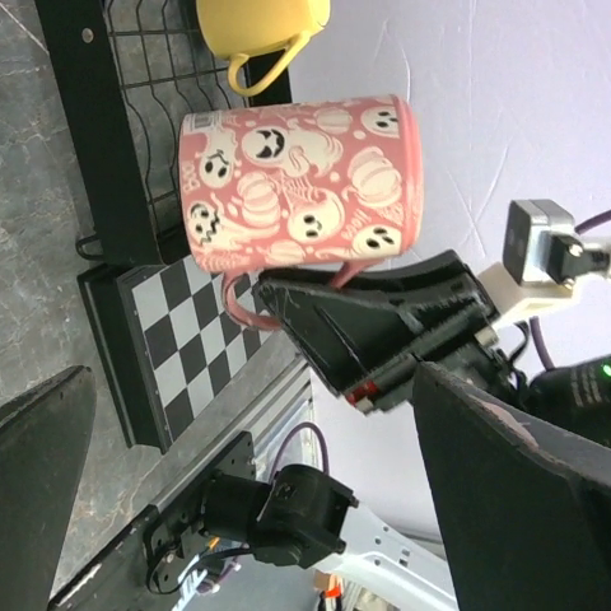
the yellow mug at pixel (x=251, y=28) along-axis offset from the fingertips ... 421 millimetres
